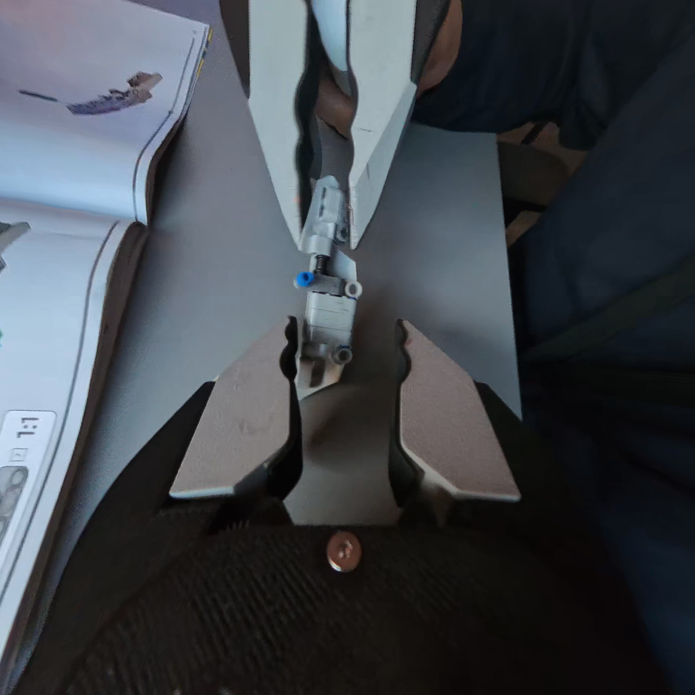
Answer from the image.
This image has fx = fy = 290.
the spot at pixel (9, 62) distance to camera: 171 millimeters
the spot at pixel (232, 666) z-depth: 39 millimeters
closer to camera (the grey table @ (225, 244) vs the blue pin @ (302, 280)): the blue pin
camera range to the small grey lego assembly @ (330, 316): 136 millimeters
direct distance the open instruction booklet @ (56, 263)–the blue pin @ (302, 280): 106 millimeters
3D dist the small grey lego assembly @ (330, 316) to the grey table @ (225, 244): 84 millimeters
